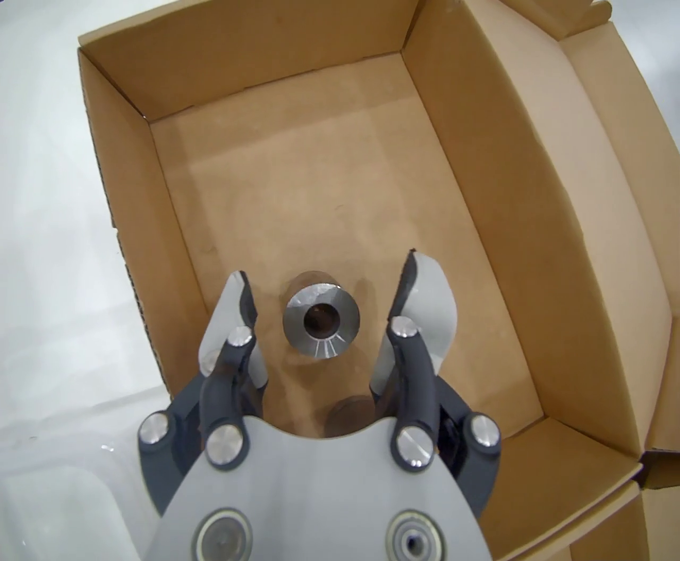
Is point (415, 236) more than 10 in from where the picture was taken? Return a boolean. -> false
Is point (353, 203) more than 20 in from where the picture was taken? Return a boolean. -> false
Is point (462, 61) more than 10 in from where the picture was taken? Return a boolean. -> false
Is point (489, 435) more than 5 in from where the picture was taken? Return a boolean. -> false
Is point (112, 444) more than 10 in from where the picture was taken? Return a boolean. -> false
